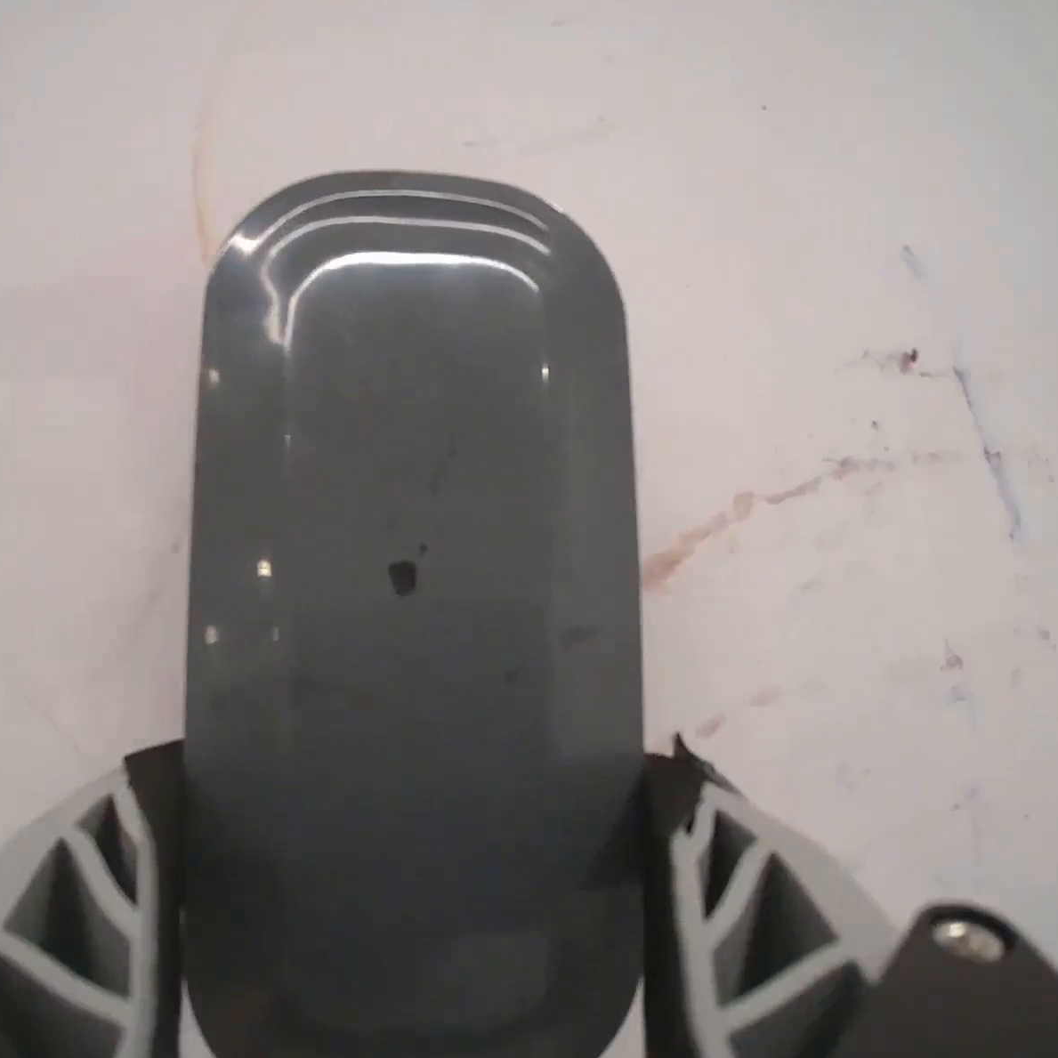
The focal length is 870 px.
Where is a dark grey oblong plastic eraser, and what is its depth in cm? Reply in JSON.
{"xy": [417, 617], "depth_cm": 10.9}
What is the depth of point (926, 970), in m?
0.068
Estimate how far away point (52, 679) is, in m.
0.150
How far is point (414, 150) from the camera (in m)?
0.156
